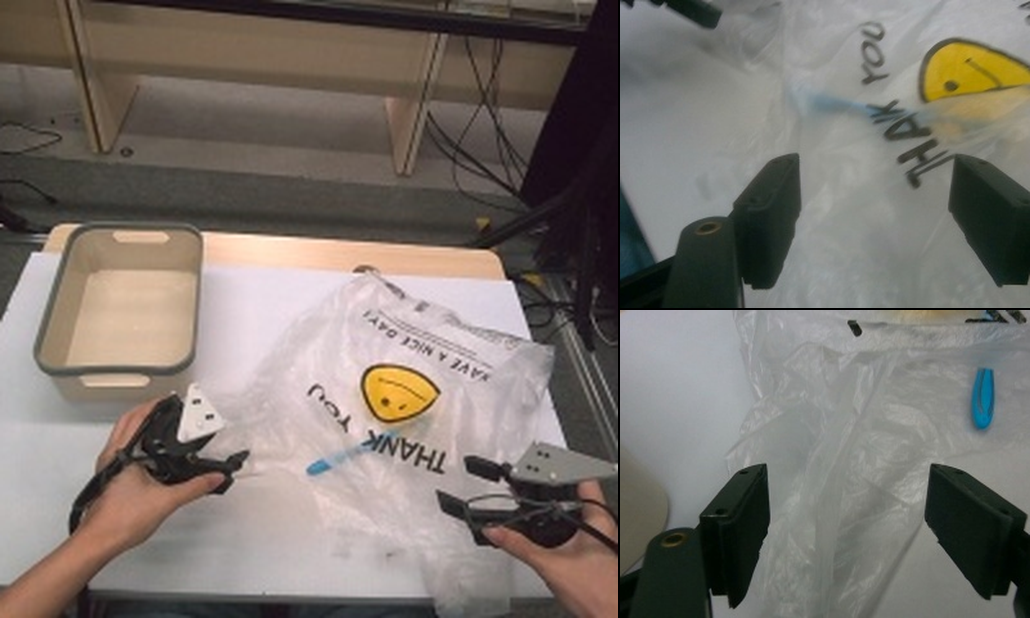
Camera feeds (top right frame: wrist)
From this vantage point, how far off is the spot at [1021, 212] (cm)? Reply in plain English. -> The spot at [1021, 212] appears at a camera distance of 6.3 centimeters.
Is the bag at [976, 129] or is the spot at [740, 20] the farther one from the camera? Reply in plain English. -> Between the bag at [976, 129] and the spot at [740, 20], the object deeper in the scene is the spot at [740, 20].
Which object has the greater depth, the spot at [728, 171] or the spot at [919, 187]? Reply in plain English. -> Between the spot at [728, 171] and the spot at [919, 187], the one lying at greater depth is the spot at [728, 171].
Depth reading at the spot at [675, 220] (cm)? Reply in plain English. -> Relative to the camera, the spot at [675, 220] sits at a depth of 20.1 centimeters.
